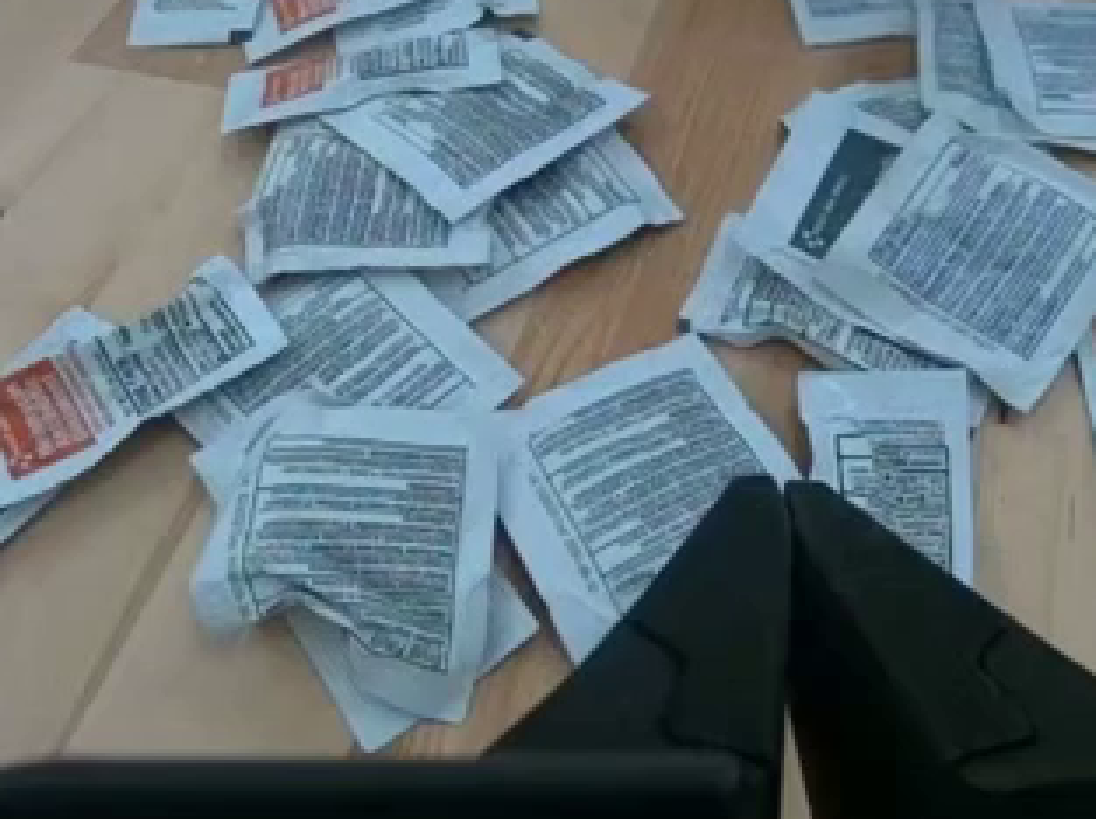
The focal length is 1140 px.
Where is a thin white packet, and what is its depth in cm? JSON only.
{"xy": [887, 418], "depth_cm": 20.7}
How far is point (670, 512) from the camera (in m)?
0.195
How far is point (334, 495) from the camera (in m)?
0.191
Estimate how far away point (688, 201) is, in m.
0.242
